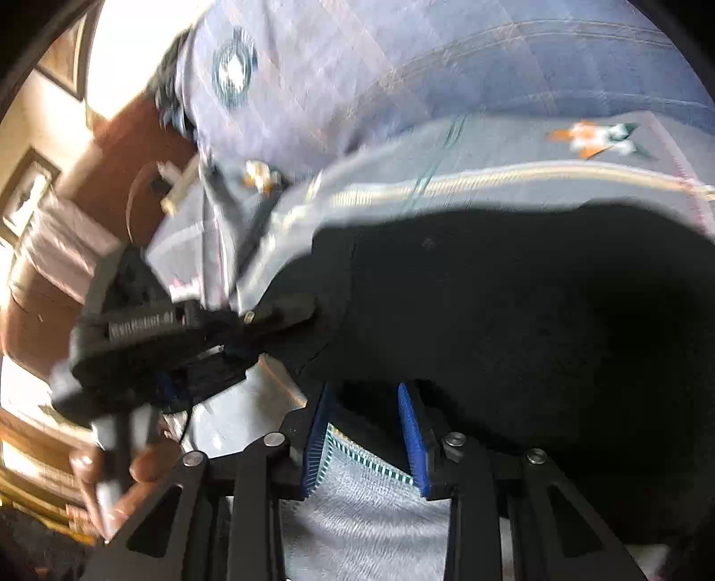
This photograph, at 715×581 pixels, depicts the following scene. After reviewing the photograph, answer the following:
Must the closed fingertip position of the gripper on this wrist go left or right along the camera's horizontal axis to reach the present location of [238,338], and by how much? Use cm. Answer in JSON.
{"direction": "left", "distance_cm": 6.9}

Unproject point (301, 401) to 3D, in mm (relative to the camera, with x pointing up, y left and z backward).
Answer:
(-61, 43, -185)

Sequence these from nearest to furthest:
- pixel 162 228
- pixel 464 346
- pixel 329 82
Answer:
pixel 464 346
pixel 329 82
pixel 162 228

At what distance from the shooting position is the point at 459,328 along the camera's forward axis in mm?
129

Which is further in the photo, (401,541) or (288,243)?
(288,243)

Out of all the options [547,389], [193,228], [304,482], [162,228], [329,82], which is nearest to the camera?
[304,482]

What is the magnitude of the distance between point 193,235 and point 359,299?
1.326 feet

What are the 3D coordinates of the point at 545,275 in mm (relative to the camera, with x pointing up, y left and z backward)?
(20, -90, -112)

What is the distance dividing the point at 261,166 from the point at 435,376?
0.497 meters

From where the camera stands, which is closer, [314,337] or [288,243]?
[314,337]

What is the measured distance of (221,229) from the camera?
0.396 m

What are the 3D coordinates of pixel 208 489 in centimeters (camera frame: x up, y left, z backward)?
(-5.1, 4.5, -5.9)

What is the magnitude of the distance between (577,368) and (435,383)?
6.8 centimetres

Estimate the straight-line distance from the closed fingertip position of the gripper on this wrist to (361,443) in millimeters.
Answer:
33

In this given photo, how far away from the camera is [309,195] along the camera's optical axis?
0.378m

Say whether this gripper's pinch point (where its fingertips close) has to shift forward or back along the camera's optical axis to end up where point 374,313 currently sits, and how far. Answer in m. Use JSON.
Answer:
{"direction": "forward", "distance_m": 0.029}

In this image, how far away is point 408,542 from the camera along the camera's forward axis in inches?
3.93

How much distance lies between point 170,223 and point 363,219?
18.47 inches

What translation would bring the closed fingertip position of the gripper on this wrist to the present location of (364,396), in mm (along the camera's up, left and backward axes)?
(-7, 0, -13)

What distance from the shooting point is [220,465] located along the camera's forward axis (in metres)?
0.069

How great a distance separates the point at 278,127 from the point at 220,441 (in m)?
0.462

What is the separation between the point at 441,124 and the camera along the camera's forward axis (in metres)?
0.256

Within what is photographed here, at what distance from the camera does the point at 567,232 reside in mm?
111

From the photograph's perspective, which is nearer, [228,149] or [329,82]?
[329,82]

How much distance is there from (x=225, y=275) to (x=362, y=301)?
308mm

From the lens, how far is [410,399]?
10.6 centimetres

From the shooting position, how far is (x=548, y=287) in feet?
0.359
